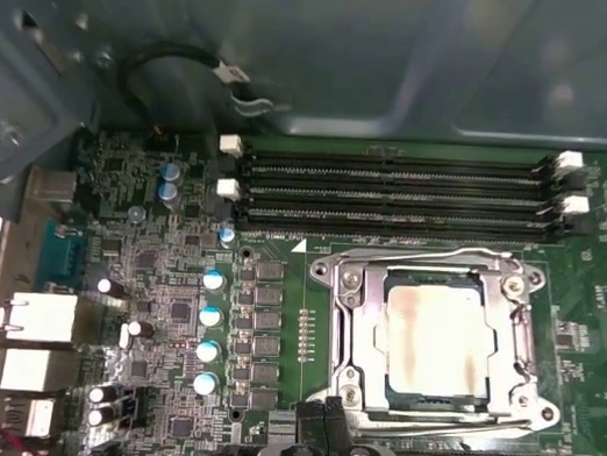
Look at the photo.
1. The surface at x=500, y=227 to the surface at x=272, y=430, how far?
That's roughly 13.1 cm.
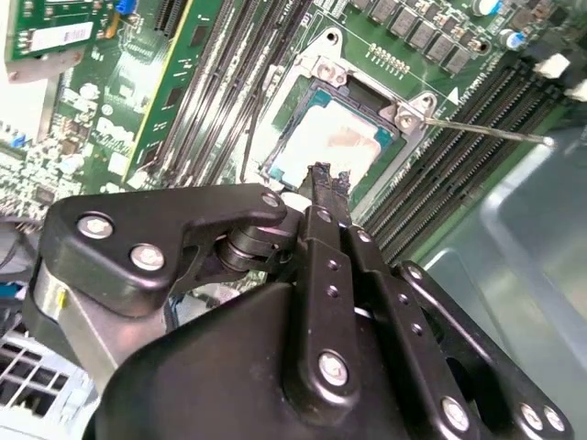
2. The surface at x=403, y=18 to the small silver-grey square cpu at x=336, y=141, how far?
That's roughly 6.1 cm.
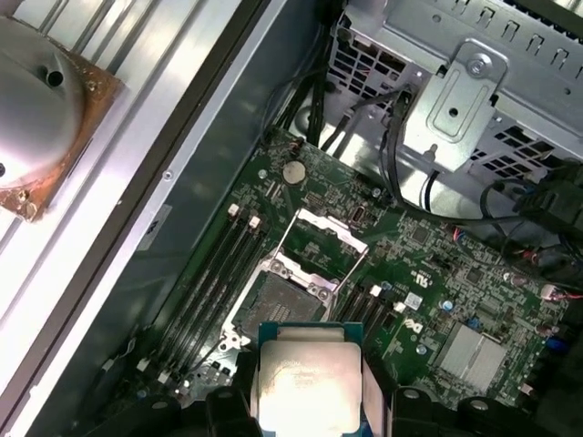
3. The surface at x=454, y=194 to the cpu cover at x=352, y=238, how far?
That's roughly 12.8 cm.
